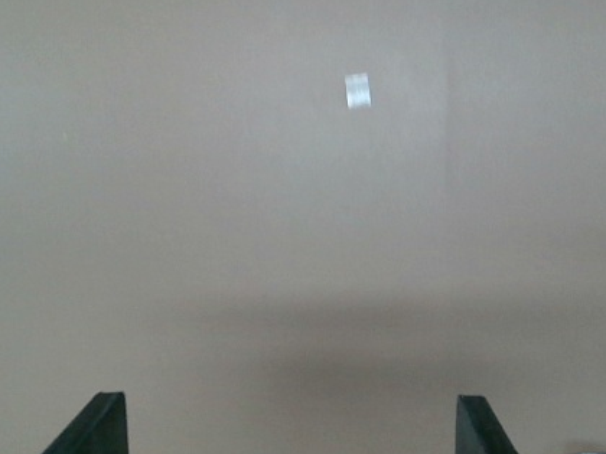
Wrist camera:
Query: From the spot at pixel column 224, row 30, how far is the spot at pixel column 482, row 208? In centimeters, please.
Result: My estimate is 33.1 centimetres.
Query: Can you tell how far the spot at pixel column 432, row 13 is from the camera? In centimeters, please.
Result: The spot at pixel column 432, row 13 sits about 56.1 centimetres away.
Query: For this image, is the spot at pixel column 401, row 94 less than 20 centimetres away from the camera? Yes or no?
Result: No
